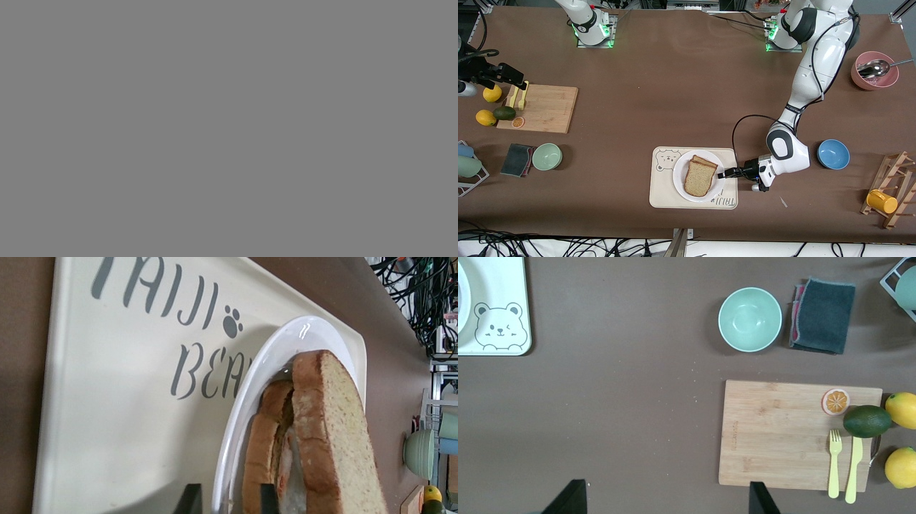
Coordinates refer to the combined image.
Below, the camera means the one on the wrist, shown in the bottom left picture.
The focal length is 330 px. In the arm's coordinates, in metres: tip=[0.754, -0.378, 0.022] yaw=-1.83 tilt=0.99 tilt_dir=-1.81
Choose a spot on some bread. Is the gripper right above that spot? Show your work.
Bread: pixel (342, 443)
Where the gripper would land: (229, 502)
Offset right in the image ≈ 0.063 m
Offset up in the image ≈ 0.020 m
Image right, in the arm's axes = (cos(yaw), sin(yaw)) = (cos(-1.83), sin(-1.83)) = (-0.256, -0.967)
Image up, in the arm's axes = (-sin(yaw), cos(yaw)) = (0.967, -0.256)
Move = offset right × image right + offset up × image up = 0.063 × (-0.256, -0.967) + 0.020 × (0.967, -0.256) = (0.003, -0.066) m
Goal = tip + move = (0.754, -0.378) + (0.003, -0.066) = (0.757, -0.444) m
Length of the move = √(0.003² + (-0.066)²) = 0.066 m
Lined up (within 0.02 m)? 0.066 ≥ 0.02, so no
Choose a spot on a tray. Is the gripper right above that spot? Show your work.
Tray: pixel (122, 408)
Where the gripper would land: (229, 502)
Offset right in the image ≈ -0.041 m
Offset up in the image ≈ 0.051 m
Image right, in the arm's axes = (cos(yaw), sin(yaw)) = (cos(-1.83), sin(-1.83)) = (-0.256, -0.967)
Image up, in the arm's axes = (-sin(yaw), cos(yaw)) = (0.967, -0.256)
Move = offset right × image right + offset up × image up = -0.041 × (-0.256, -0.967) + 0.051 × (0.967, -0.256) = (0.060, 0.027) m
Goal = tip + move = (0.754, -0.378) + (0.060, 0.027) = (0.814, -0.351) m
Length of the move = √(0.060² + 0.027²) = 0.066 m
Lined up (within 0.02 m)? 0.066 ≥ 0.02, so no
